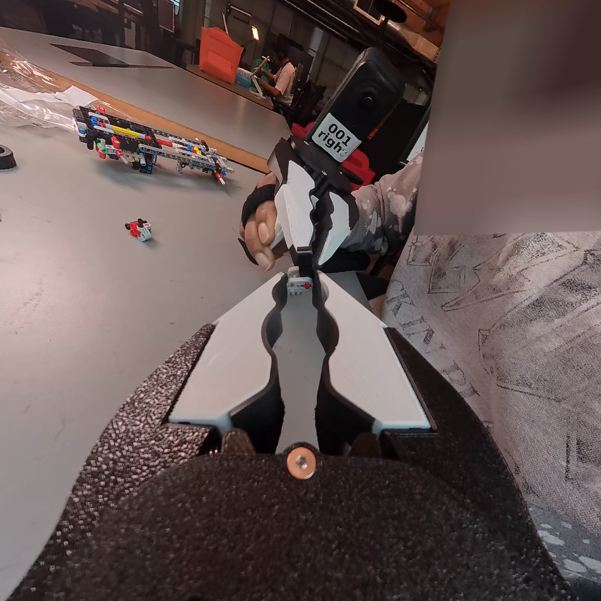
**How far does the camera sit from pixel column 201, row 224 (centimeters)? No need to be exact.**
36cm, roughly.

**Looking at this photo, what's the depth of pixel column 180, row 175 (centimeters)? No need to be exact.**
The depth is 45cm.

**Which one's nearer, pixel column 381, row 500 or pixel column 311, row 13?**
Pixel column 381, row 500 is closest.

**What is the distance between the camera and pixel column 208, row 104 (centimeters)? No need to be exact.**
Roughly 86cm from the viewpoint.

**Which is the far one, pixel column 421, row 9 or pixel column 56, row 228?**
That's pixel column 421, row 9.

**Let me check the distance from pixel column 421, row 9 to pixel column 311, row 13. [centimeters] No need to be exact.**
About 207cm apart.

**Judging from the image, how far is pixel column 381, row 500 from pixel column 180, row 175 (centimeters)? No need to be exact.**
That's roughly 53cm.

